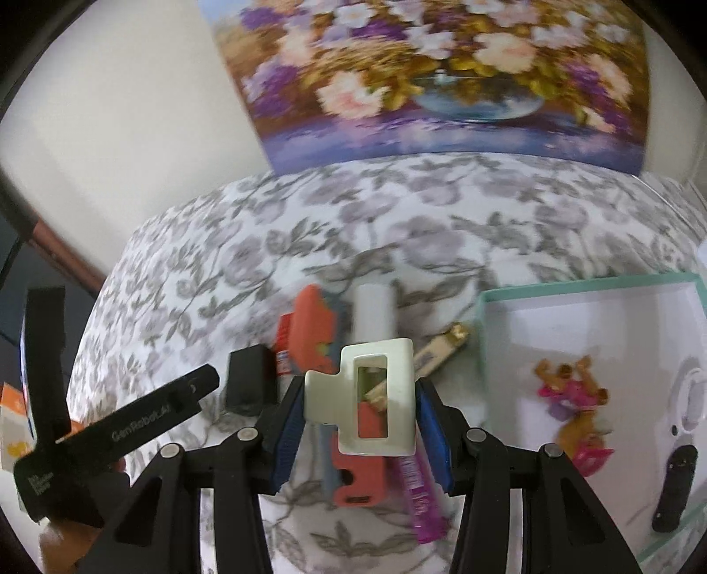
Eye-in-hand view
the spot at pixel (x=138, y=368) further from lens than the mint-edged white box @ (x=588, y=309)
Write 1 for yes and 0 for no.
1
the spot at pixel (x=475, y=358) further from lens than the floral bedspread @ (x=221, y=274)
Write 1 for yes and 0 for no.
0
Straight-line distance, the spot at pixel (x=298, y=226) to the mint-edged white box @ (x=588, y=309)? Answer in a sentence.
The segment joining the spot at pixel (x=298, y=226) and the mint-edged white box @ (x=588, y=309) has a length of 30.8 cm.
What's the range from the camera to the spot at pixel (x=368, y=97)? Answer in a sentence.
The spot at pixel (x=368, y=97) appears at a camera distance of 26.1 cm.
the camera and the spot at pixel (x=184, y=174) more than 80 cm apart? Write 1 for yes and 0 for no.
0
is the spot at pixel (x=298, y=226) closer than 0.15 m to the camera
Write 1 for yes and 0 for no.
0
